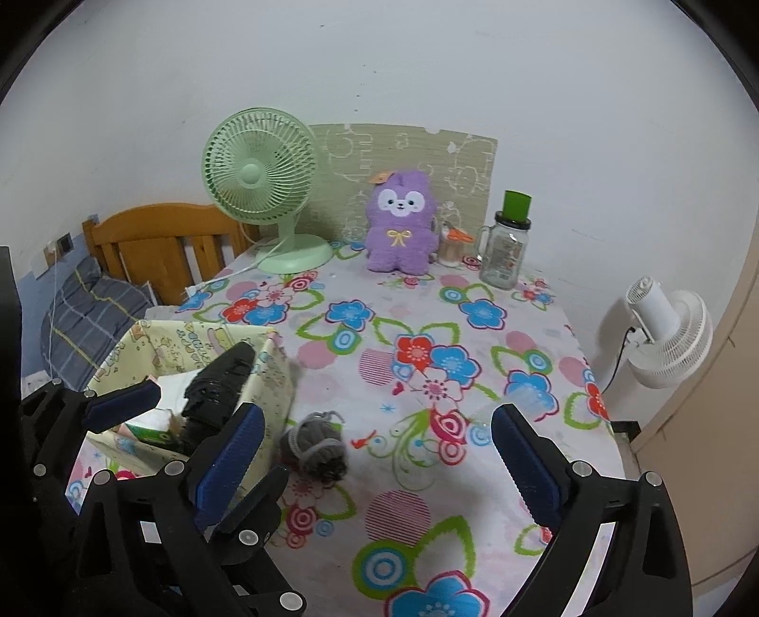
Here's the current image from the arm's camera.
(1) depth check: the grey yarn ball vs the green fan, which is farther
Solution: The green fan, it's more distant.
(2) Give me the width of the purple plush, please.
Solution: Approximately 12.8 centimeters.
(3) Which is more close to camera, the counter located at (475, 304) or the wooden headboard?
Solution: the counter
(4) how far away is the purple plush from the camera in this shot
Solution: Depth: 52.2 centimeters.
